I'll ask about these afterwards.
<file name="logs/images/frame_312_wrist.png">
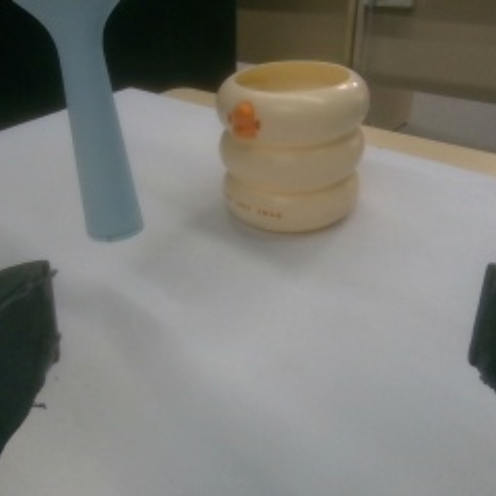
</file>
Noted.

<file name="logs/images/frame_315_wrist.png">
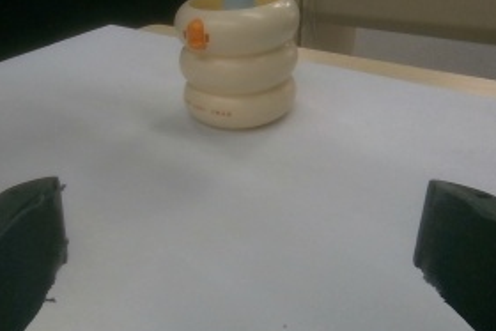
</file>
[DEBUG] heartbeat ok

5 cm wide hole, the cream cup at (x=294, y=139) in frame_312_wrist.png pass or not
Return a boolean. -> False
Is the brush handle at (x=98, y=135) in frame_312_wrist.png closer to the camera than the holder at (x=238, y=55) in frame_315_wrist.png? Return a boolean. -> True
